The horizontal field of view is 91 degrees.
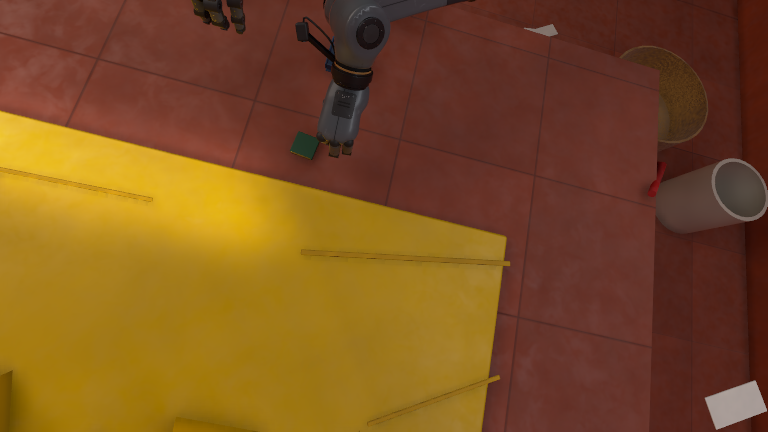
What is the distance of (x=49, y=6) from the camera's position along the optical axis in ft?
2.411

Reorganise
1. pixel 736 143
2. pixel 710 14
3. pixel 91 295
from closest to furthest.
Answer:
pixel 91 295 < pixel 736 143 < pixel 710 14

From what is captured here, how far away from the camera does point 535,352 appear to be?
72.9cm

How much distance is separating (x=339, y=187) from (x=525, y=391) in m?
0.521

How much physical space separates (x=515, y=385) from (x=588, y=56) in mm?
765

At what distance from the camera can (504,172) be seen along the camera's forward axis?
0.805 meters

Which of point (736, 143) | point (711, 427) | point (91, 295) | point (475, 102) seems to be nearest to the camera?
point (91, 295)

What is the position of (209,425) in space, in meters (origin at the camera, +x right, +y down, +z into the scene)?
(-0.275, 0.330, 0.598)

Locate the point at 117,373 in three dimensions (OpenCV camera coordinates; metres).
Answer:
(-0.421, 0.249, 0.601)

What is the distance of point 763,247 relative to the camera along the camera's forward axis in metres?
1.711

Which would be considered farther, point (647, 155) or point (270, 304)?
point (647, 155)

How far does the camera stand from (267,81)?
30.28 inches

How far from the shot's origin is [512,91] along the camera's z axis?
85.4 centimetres

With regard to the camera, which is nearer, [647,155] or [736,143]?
[647,155]

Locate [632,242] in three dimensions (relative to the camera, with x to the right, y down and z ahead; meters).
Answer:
(0.532, 0.057, 0.815)

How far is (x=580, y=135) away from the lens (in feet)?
2.806

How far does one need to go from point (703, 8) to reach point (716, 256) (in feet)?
4.572

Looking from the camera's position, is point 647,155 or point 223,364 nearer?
point 223,364

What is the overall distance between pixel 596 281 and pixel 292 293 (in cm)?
60.8

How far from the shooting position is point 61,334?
60.1 centimetres

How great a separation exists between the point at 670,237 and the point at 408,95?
1602 mm

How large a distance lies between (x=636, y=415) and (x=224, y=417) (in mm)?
754

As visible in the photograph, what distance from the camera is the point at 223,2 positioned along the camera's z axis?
2.603ft
